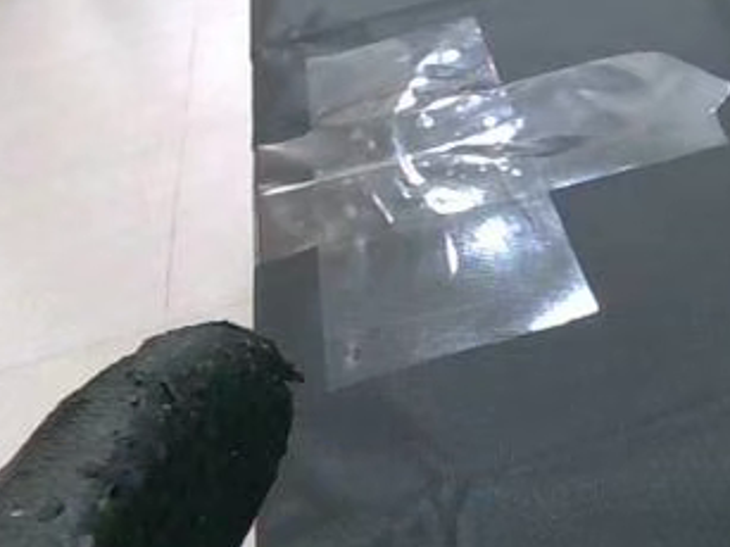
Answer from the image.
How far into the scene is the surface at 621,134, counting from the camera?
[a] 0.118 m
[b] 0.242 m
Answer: [b]
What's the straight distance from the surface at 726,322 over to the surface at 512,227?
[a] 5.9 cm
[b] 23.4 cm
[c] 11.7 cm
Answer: [a]
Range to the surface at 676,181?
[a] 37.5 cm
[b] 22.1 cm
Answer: [b]
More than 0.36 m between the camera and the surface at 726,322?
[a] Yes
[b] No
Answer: [b]
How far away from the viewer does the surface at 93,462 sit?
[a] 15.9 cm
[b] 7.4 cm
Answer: [b]
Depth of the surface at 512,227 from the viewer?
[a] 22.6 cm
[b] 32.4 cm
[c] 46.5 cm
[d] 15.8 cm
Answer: [a]
